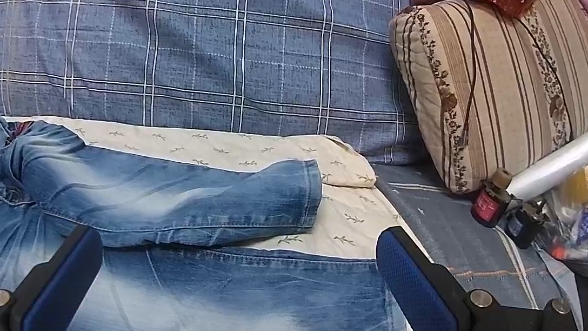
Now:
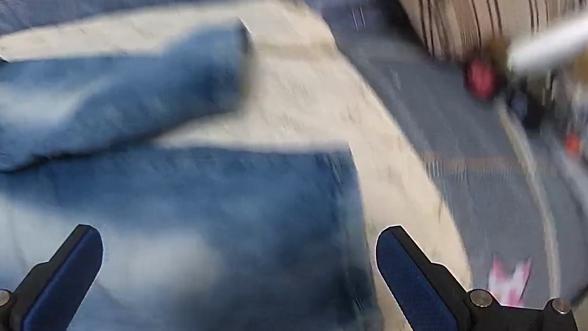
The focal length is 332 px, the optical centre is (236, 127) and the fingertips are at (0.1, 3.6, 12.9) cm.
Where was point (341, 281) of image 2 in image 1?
out of view
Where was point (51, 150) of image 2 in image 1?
[161, 239]
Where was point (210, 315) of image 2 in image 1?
out of view
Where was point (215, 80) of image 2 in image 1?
[303, 203]
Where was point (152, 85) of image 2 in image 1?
[250, 198]
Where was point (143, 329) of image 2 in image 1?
out of view
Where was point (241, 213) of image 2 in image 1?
[319, 302]
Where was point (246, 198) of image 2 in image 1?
[322, 291]
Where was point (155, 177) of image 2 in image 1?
[251, 272]
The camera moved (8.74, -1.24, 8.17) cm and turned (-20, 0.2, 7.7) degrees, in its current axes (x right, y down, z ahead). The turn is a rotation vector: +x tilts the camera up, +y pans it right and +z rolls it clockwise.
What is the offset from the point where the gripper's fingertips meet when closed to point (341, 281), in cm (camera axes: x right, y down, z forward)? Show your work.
Match in image 1: out of view, so can't triangulate
Estimated depth ≈ 20.1 cm
Right of the camera ≈ 7.2 cm
Down from the camera ≈ 10.4 cm
From the fingertips = (right, down, depth) − fingertips = (7.2, 10.4, 20.1) − (0.1, 3.6, 12.9) = (7.1, 6.8, 7.2) cm
If I closed now, would that point be between the fingertips? no
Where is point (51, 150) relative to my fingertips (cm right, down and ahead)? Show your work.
Match in image 1: (161, 239)
Lens distortion: too large to triangulate
Estimated depth ≈ 25.1 cm
Right of the camera ≈ -15.8 cm
Down from the camera ≈ 1.9 cm
From the fingertips = (right, down, depth) − fingertips = (-15.8, 1.9, 25.1) − (0.1, 3.6, 12.9) = (-15.9, -1.7, 12.2) cm
If I closed now, would that point be between the fingertips? no
